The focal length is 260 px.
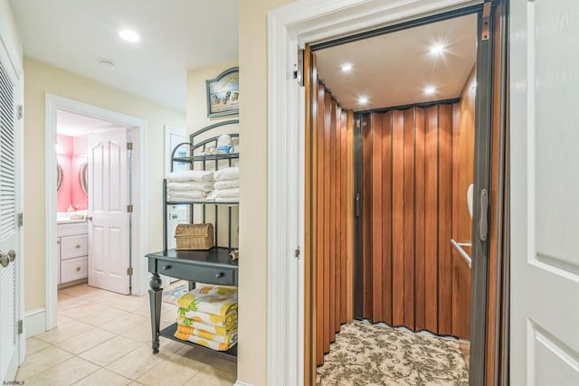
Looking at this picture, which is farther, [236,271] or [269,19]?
[236,271]

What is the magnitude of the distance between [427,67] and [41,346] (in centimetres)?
372

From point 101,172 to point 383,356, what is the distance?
158 inches

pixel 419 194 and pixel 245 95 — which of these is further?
pixel 419 194

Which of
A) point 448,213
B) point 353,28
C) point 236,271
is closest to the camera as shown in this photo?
point 353,28

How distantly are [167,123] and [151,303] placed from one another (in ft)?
8.68

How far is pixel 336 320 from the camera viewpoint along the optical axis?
237 cm

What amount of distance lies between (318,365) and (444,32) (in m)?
2.31

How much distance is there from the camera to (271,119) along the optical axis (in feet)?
4.56

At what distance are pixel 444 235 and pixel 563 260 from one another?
6.02 ft

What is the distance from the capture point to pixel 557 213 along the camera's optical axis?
27.6 inches

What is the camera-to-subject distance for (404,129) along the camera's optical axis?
2.55 metres

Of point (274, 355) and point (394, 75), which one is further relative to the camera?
point (394, 75)

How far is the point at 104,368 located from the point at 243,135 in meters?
1.97

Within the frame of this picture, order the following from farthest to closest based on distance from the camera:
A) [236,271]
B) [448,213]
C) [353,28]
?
[448,213] > [236,271] > [353,28]

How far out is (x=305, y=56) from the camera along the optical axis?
148 centimetres

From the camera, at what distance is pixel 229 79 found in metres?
2.44

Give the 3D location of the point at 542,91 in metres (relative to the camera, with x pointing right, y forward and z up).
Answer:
(0.73, 0.77, 0.29)

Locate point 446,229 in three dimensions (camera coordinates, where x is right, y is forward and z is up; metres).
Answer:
(1.41, 2.38, -0.33)

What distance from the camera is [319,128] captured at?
1.75m

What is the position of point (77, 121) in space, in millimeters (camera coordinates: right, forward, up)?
(-3075, 3836, 1036)

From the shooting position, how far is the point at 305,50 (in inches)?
58.2

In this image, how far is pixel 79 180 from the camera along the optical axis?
4.70 metres
